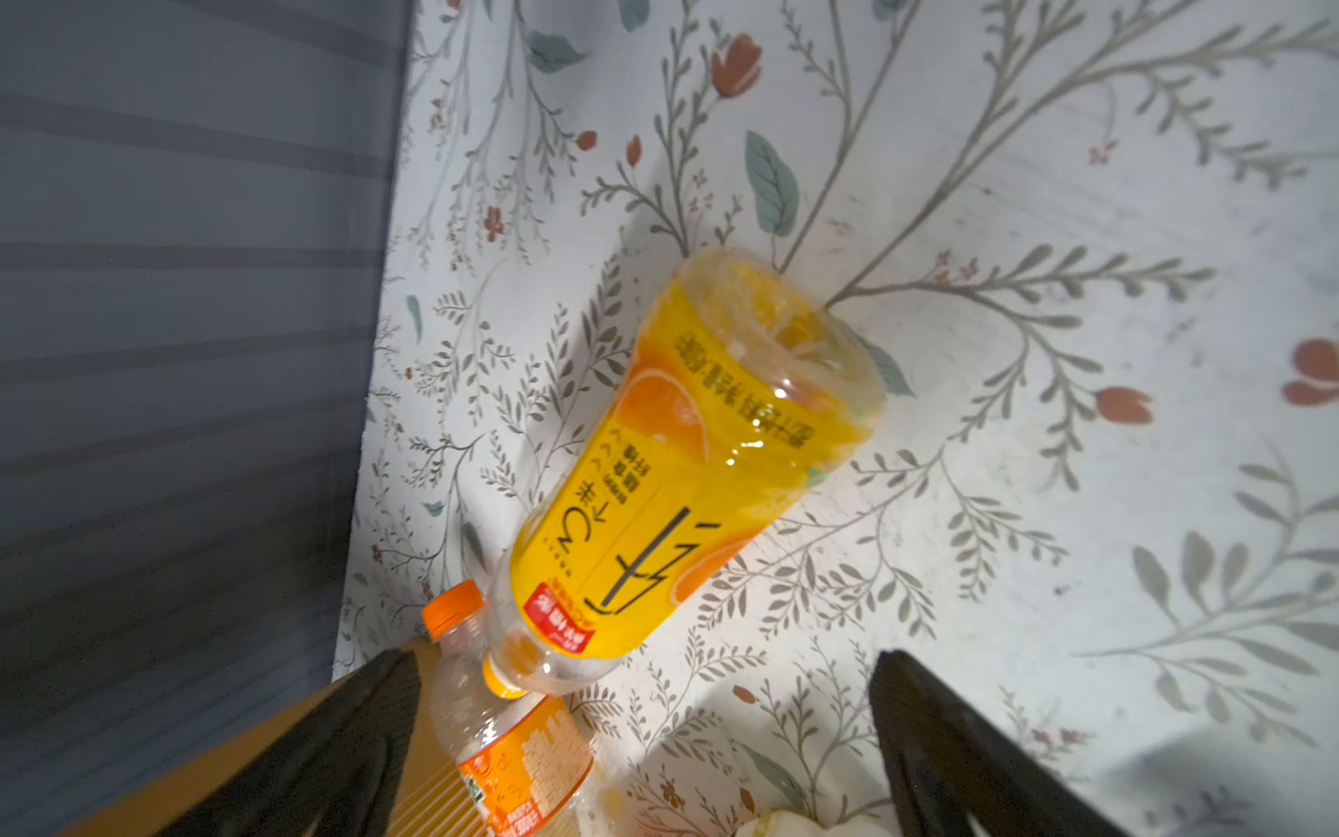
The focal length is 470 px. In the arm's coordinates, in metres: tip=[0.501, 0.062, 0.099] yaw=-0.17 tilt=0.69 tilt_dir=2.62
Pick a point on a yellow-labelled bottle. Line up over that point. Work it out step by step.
Yellow-labelled bottle: pixel (750, 393)
Where the gripper would land: (795, 512)
Offset right in the picture: about 0.007 m, after correcting for the viewing angle (in raw pixels, the point is left of the landing spot)
Offset up in the picture: about 0.051 m
Picture right, in the arm's axes = (cos(yaw), sin(yaw)) = (cos(-0.17), sin(-0.17)) = (0.986, -0.169)
Picture up, in the arm's axes = (-sin(yaw), cos(yaw)) = (0.169, 0.986)
Move = offset right * picture right + offset up * picture up = 0.007 * (0.986, -0.169) + 0.051 * (0.169, 0.986) = (0.016, 0.049) m
Goal = tip + move = (0.501, 0.062) + (0.016, 0.049) = (0.517, 0.111) m
Length of the move = sqrt(0.016^2 + 0.049^2) = 0.052 m
Already lined up (within 0.02 m)? 0.052 >= 0.02, so no
